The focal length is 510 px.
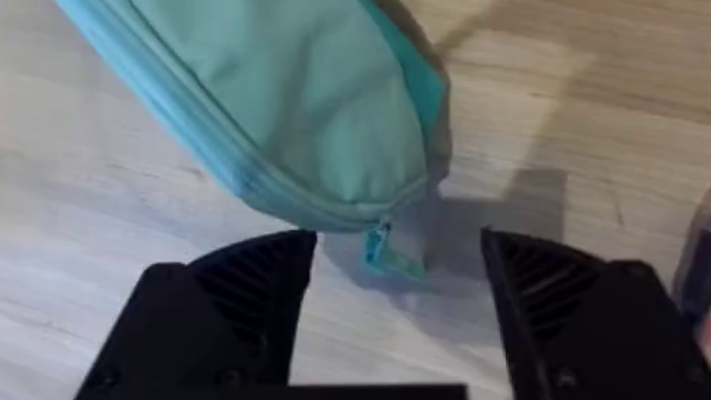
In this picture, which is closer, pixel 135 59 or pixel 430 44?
pixel 135 59

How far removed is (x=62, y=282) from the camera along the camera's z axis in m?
0.33

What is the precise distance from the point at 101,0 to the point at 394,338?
192 millimetres

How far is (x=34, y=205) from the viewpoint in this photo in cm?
31.5

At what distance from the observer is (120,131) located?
10.98 inches

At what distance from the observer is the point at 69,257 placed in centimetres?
31.8

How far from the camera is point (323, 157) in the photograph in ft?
0.54

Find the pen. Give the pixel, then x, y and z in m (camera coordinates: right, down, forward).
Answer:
(704, 253), at (0.137, 0.021, 0.192)

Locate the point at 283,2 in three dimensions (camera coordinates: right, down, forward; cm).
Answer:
(-2.3, -6.3, 16.5)

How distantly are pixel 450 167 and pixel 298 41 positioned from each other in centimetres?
9.3

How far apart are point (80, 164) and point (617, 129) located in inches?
10.74

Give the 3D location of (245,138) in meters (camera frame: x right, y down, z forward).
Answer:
(-0.031, -0.018, 0.151)

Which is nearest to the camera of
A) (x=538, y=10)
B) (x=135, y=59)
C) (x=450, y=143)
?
(x=135, y=59)

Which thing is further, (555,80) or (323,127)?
(555,80)

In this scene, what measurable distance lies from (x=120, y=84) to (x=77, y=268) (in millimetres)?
119

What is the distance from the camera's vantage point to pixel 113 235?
301 millimetres

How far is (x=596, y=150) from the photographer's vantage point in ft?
0.67

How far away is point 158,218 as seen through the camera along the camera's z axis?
288 millimetres
